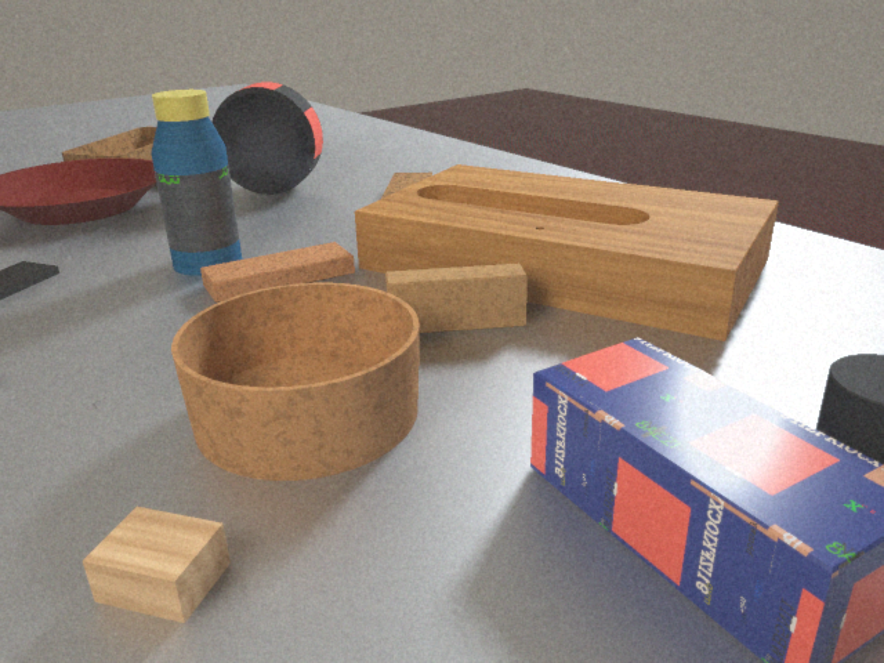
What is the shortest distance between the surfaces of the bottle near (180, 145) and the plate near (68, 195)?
10 centimeters
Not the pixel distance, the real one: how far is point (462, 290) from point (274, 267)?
13 centimeters
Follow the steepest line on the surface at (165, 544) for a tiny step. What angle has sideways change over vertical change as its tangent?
90 degrees
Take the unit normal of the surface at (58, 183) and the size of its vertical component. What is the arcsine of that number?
58 degrees
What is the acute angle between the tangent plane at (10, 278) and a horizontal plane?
1 degree
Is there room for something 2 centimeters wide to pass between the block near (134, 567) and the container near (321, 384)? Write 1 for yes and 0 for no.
1
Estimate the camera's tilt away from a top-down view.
64 degrees
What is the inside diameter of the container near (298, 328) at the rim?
9 centimeters
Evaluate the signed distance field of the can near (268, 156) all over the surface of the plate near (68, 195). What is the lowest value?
4 centimeters
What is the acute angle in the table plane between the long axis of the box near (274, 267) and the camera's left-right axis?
29 degrees
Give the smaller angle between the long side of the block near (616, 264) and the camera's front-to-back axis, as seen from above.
59 degrees
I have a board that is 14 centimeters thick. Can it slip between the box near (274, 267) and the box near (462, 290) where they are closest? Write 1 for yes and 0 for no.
0
